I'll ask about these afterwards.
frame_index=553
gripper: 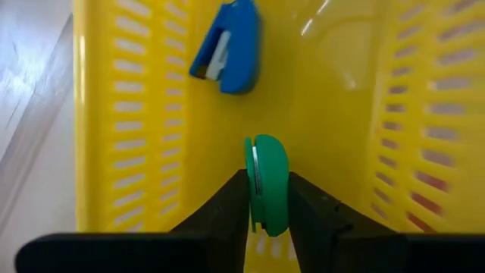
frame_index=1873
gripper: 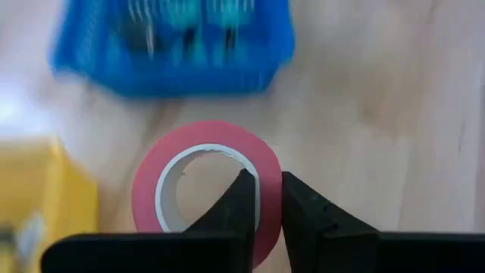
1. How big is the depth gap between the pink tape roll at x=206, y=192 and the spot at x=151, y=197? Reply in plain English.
Relative to the spot at x=151, y=197, the pink tape roll at x=206, y=192 is further back by 0.097m.
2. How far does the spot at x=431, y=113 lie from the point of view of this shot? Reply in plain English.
The range from the camera to the spot at x=431, y=113 is 0.217m.
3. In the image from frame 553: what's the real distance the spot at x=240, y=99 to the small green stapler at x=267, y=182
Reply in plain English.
The vector from the spot at x=240, y=99 to the small green stapler at x=267, y=182 has a length of 0.058m.
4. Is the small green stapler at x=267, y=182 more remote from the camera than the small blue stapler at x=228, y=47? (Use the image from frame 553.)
no
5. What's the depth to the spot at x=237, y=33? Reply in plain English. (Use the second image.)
The distance between the lens and the spot at x=237, y=33 is 0.221m.
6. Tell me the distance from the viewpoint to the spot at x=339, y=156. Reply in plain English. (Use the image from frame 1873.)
In camera coordinates, the spot at x=339, y=156 has a depth of 0.203m.
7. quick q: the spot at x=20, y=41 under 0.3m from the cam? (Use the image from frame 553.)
yes
